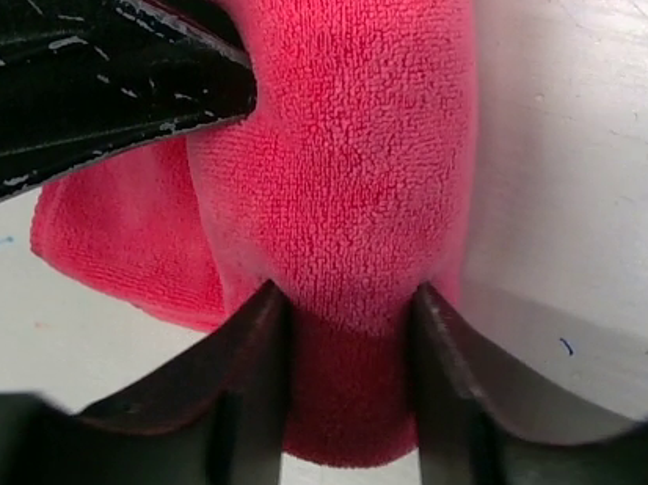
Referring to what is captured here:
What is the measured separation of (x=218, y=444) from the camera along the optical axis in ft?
0.246

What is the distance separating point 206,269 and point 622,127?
0.383 ft

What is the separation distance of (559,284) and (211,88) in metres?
0.099

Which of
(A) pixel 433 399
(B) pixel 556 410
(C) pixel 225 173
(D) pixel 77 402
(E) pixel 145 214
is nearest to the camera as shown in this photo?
(B) pixel 556 410

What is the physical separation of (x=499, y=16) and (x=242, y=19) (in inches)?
2.58

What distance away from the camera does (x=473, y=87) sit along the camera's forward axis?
0.427 ft

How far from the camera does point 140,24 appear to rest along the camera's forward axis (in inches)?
4.42

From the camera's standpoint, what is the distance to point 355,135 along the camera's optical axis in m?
0.121

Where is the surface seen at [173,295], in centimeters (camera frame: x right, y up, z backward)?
(-4.5, -1.6, -18.9)

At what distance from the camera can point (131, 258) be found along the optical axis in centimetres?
19.1

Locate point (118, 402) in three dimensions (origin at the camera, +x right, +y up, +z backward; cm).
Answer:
(-2.6, -2.0, -8.0)

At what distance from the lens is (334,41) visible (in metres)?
0.118

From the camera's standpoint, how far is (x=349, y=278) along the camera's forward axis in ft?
0.418

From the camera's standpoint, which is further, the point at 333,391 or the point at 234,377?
the point at 333,391

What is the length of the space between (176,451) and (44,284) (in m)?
0.210

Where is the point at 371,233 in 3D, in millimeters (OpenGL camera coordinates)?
(10, 2, -125)

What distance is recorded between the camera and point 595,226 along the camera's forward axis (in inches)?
5.93

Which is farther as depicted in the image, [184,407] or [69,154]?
[69,154]

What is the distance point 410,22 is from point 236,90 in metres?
0.037

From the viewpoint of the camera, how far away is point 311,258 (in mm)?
127

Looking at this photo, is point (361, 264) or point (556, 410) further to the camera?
point (361, 264)

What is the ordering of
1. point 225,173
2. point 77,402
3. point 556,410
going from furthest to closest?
point 77,402
point 225,173
point 556,410
